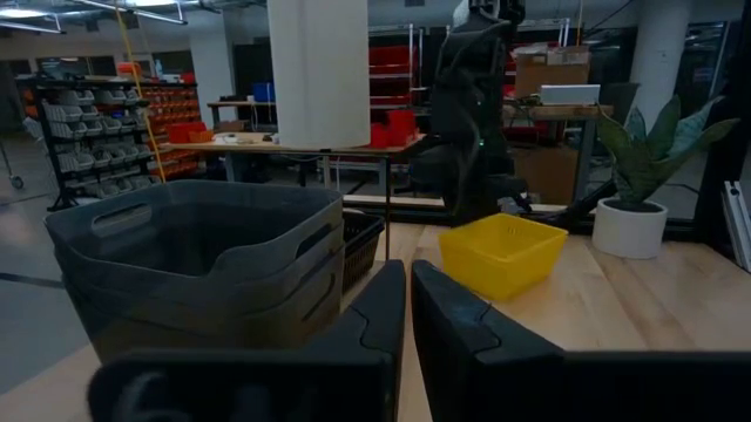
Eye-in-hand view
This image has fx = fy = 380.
(1) If I'm looking through this camera, how far away is the black basket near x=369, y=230? Don't use digits.
Solution: Forty-six centimetres
(2) Does the black basket lie left or right of the jaws?
Solution: Left
